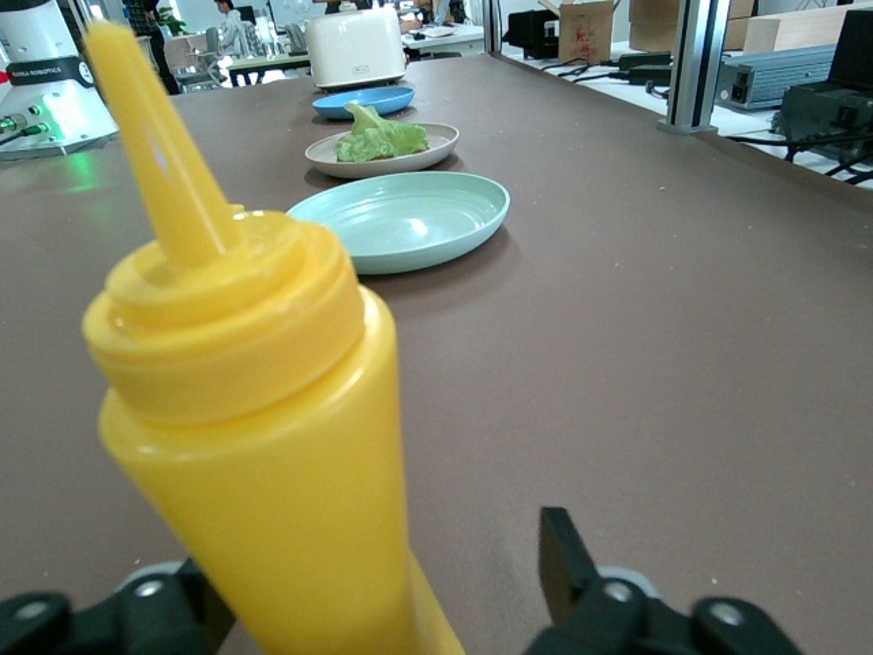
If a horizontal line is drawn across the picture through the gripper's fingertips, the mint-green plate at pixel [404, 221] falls above it.
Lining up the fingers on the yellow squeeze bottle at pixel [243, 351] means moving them 0in to the left and 3in up.
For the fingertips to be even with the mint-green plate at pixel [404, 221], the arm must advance 13in.
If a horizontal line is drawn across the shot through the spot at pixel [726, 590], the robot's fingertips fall above it.
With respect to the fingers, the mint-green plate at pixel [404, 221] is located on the left.
